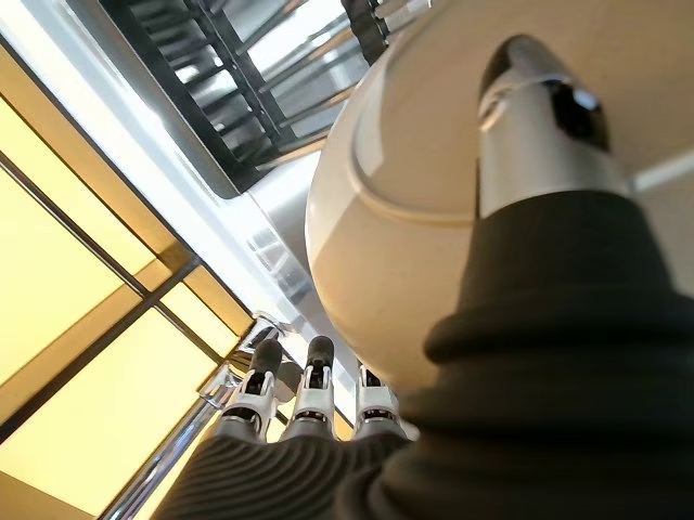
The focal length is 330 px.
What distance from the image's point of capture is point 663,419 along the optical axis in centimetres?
4.0

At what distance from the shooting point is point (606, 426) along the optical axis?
41mm

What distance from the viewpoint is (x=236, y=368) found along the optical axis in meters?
0.376

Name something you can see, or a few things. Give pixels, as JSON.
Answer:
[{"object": "plate", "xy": [411, 217]}]

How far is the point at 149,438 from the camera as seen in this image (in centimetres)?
36.3
